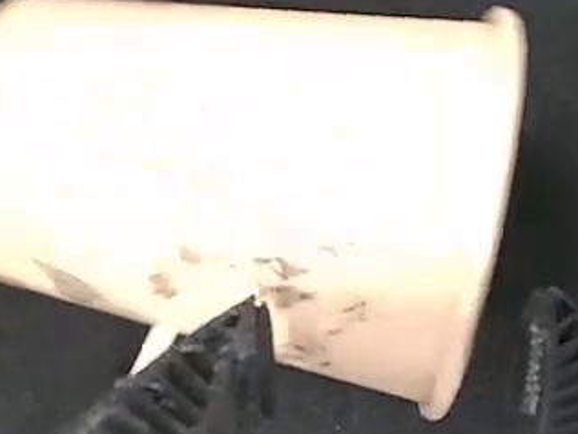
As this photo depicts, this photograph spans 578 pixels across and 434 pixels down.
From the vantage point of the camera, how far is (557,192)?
0.608 feet

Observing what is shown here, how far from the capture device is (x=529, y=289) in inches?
7.36

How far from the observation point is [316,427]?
0.189m

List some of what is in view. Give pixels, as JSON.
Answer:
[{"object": "tipped cup", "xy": [239, 181]}]

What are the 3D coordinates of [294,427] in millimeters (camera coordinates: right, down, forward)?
(1, 48, 189)

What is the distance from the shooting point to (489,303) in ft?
0.614

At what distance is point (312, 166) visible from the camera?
13.4 centimetres

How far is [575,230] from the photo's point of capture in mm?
186

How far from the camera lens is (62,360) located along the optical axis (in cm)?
18.7

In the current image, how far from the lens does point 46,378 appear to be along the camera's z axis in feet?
0.615

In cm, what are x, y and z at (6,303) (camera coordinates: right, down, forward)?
(-6.2, 1.9, 18.6)

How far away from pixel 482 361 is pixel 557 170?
47 mm
